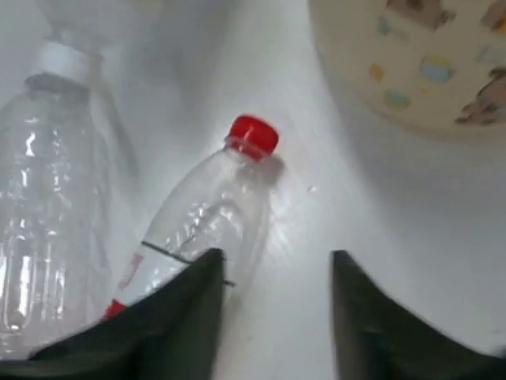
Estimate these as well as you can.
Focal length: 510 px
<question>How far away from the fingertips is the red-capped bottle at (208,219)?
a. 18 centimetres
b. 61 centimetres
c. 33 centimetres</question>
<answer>a</answer>
